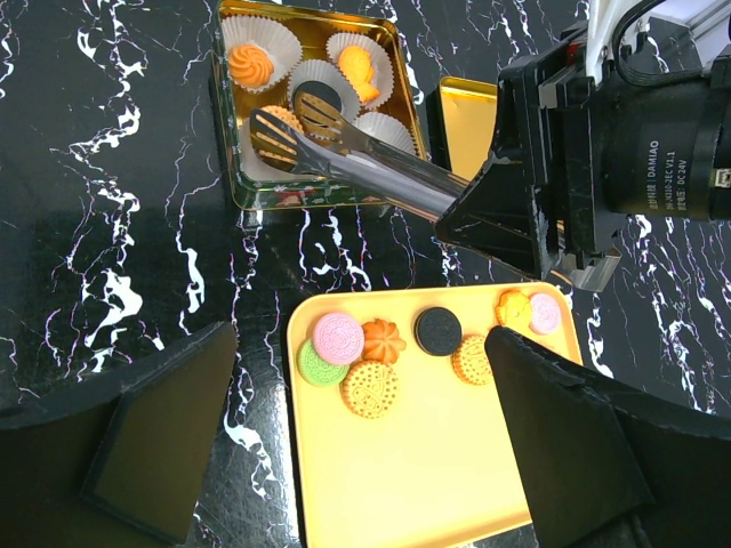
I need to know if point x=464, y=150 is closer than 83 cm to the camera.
Yes.
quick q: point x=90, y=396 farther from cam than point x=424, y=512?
No.
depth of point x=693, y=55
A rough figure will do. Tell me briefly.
Relative to the camera, point x=693, y=55 sits at a depth of 74 cm.
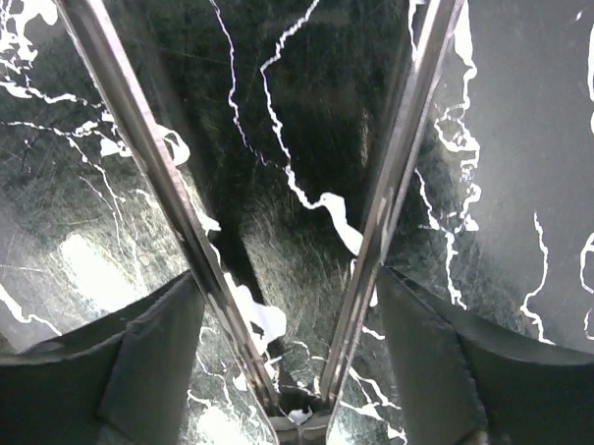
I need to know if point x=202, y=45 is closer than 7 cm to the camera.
No.
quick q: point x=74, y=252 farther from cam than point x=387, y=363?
Yes.
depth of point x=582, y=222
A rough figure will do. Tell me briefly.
Relative to the camera, point x=582, y=222 sits at a depth of 14 cm.
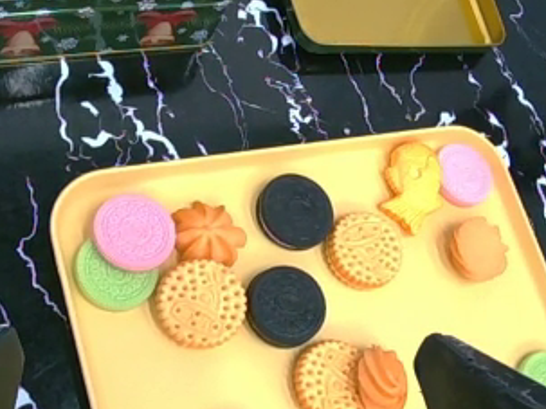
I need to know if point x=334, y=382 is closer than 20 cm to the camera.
No.
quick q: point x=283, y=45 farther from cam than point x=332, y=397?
Yes.
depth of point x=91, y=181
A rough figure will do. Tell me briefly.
Relative to the camera, point x=91, y=181 sits at a depth of 37 cm.
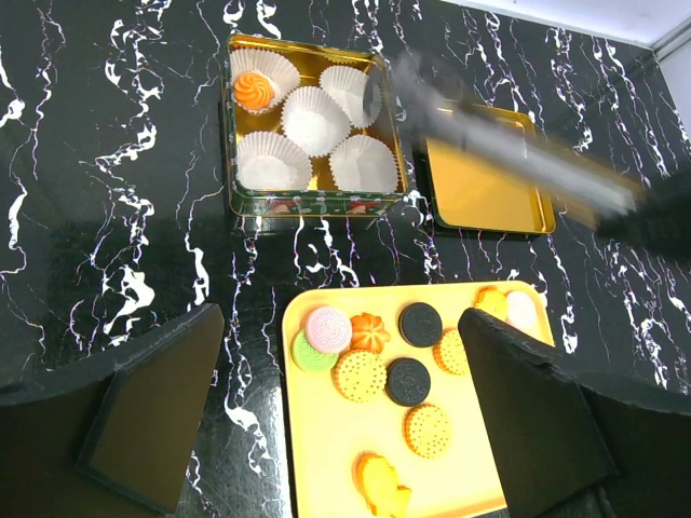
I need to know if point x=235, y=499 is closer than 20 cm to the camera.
No.
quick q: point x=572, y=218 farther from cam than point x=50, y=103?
Yes.
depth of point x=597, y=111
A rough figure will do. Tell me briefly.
Relative to the camera, point x=597, y=111 sits at a depth of 66 cm.
